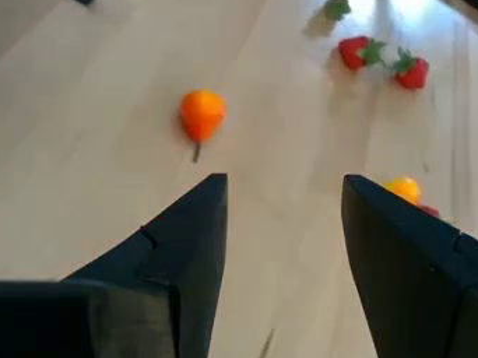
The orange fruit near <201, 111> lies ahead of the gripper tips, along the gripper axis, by 0.20 meters.
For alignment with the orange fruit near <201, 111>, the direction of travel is left.
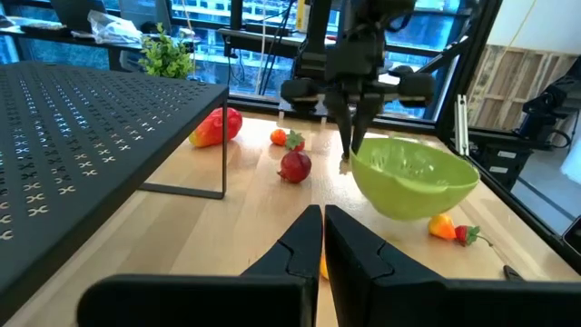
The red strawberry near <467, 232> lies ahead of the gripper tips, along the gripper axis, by 0.23 meters.
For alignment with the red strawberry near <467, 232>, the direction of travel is right.
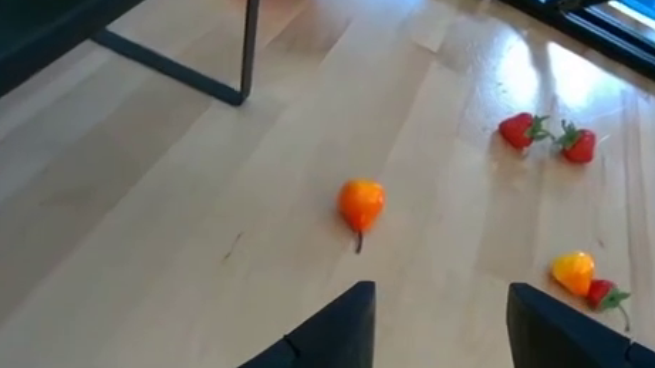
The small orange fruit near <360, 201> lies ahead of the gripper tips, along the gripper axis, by 0.21 meters.
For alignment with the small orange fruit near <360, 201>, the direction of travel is left.
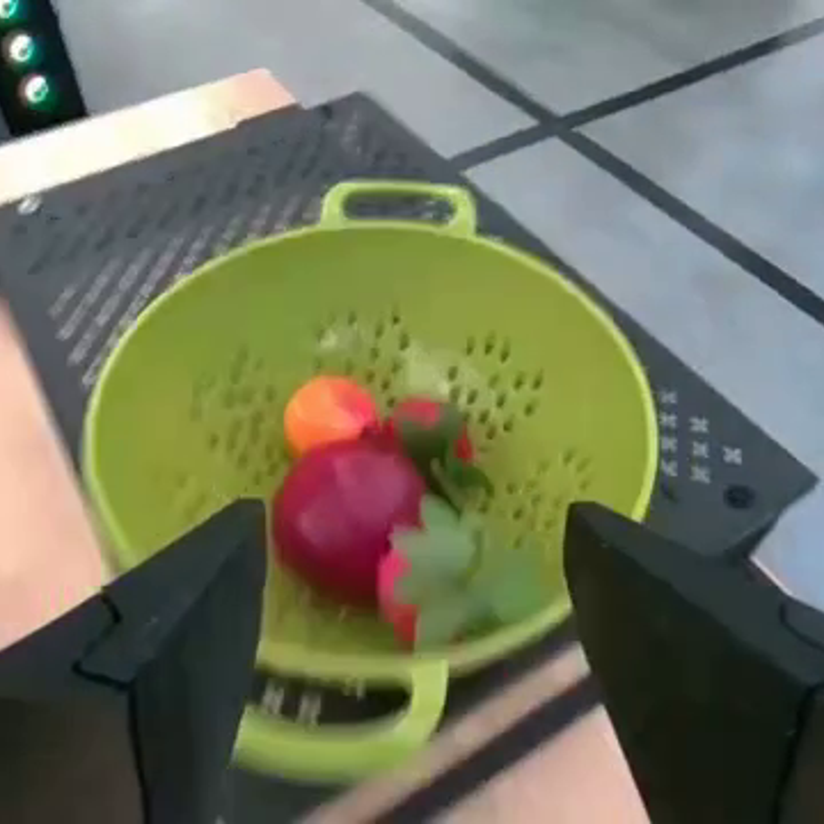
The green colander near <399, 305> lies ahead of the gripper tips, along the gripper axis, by 0.16 meters.
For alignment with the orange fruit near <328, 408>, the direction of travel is left.
